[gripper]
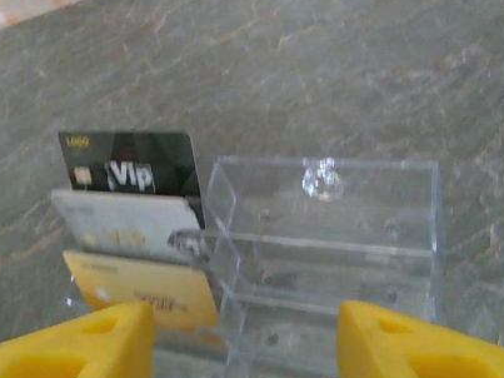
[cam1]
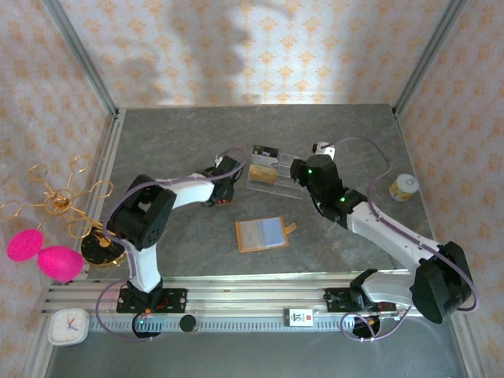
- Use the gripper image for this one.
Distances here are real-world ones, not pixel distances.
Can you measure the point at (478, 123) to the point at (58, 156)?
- 33.3cm
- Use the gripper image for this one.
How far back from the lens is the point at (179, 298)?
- 25.9cm
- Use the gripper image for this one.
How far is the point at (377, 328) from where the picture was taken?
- 8.1cm
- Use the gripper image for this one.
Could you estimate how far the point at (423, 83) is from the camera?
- 32.9cm
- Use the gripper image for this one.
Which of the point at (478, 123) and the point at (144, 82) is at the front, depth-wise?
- the point at (478, 123)
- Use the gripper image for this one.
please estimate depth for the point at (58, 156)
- 42.3cm
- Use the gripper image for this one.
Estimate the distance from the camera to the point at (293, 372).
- 27.6cm
